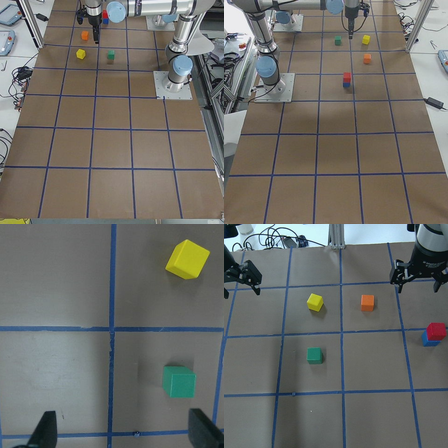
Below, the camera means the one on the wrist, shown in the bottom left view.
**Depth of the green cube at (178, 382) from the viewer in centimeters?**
42.1 cm

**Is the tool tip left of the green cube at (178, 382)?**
Yes

